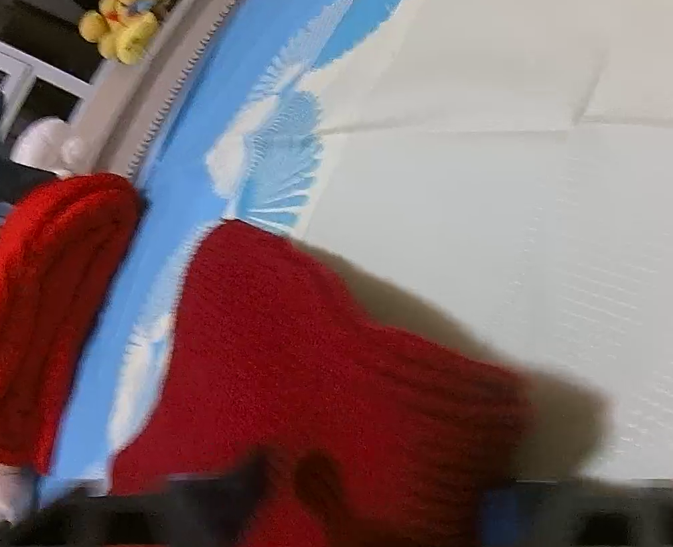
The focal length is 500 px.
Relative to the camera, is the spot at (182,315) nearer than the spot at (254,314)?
no

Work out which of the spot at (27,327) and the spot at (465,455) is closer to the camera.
the spot at (465,455)

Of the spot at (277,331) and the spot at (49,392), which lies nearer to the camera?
the spot at (277,331)

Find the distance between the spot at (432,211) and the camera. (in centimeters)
23.8 cm

